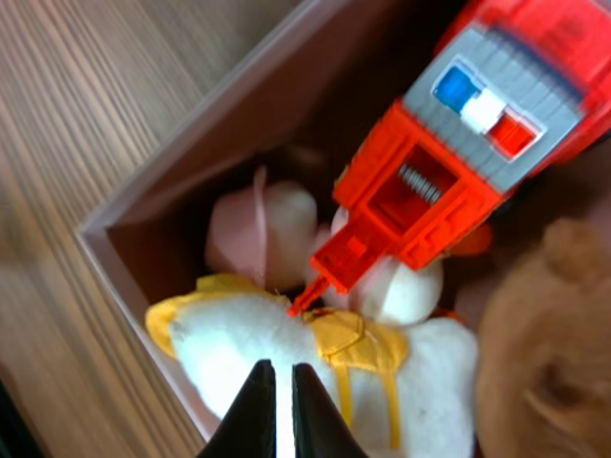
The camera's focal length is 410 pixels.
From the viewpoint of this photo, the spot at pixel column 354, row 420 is 12.2 cm away.
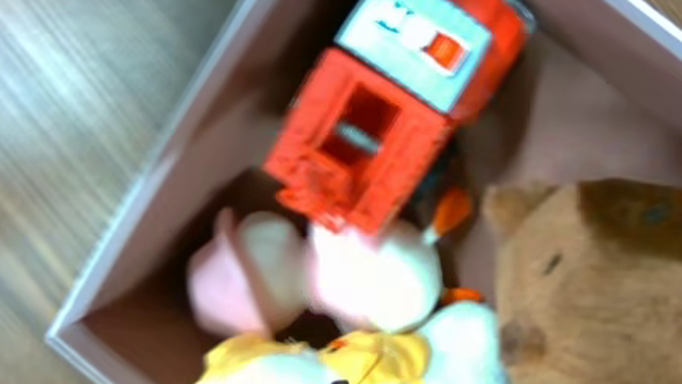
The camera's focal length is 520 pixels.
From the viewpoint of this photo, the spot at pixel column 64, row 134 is 27.1 cm away.
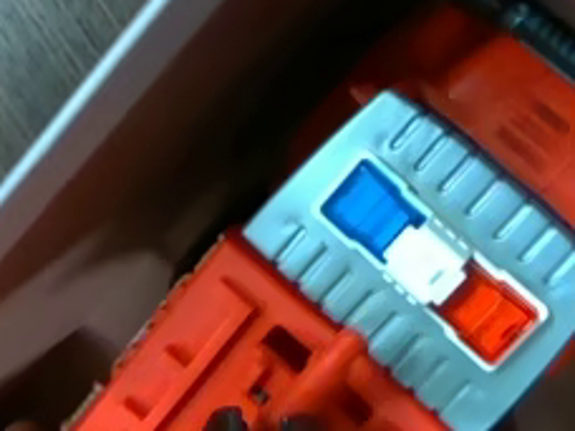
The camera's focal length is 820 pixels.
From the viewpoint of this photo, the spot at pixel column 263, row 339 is 11.2 cm away.
